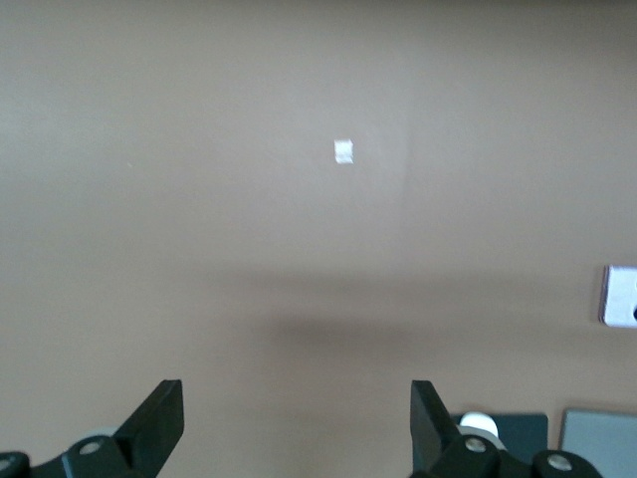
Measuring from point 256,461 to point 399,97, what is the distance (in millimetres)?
611

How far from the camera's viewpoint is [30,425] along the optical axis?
0.649m

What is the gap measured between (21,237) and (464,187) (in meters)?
0.693

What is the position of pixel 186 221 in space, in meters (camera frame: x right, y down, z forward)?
(-0.207, -0.033, 0.590)

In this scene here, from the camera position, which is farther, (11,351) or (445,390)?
(11,351)

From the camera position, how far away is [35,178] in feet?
1.963

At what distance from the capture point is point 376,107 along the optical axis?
21.67 inches

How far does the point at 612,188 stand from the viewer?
0.542 metres

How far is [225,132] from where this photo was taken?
57.0 centimetres

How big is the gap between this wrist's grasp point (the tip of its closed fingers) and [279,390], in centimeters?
48.2

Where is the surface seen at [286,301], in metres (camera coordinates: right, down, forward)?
(-0.054, 0.089, 0.594)

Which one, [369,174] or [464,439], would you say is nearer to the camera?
[464,439]

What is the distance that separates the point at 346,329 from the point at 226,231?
9.32 inches

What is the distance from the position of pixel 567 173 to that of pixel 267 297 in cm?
47.3

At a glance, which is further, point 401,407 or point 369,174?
point 401,407

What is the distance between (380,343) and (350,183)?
0.807 ft

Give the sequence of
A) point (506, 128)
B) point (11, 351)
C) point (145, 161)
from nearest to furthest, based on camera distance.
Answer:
point (506, 128) < point (145, 161) < point (11, 351)

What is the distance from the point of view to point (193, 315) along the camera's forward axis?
607mm

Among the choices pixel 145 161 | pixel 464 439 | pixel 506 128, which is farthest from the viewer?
pixel 145 161

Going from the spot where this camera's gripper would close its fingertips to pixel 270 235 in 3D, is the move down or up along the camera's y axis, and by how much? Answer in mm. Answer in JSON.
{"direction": "up", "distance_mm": 74}

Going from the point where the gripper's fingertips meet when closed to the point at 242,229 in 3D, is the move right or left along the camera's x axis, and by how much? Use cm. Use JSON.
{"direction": "left", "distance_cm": 11.0}

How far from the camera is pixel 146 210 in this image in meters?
0.592

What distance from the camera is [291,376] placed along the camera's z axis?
0.607 meters

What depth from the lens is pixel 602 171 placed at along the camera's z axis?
540mm

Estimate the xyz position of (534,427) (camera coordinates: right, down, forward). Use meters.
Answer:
(0.327, 0.282, 0.585)

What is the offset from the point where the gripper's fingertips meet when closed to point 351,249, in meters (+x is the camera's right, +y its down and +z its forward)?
(0.055, -0.053, 0.414)

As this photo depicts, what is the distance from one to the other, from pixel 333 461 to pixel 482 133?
21.78 inches
